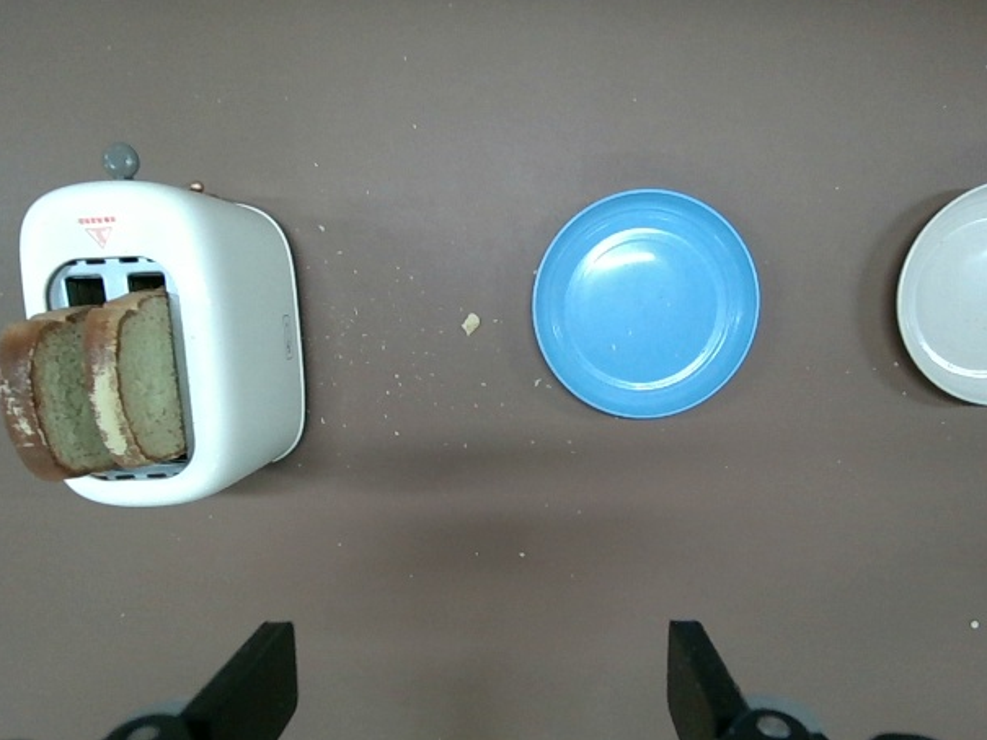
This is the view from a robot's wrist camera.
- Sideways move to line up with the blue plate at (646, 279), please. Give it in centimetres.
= 11.8 to the right
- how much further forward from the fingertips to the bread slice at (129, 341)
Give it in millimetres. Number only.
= 215
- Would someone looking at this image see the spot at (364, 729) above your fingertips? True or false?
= false
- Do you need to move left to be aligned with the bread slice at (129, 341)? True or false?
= true
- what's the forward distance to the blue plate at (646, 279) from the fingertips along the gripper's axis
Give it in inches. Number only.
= 16.1
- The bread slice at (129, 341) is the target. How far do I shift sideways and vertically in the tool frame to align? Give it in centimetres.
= 22.4 to the left, then 7.6 up
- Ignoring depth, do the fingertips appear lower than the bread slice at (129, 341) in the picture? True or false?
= true
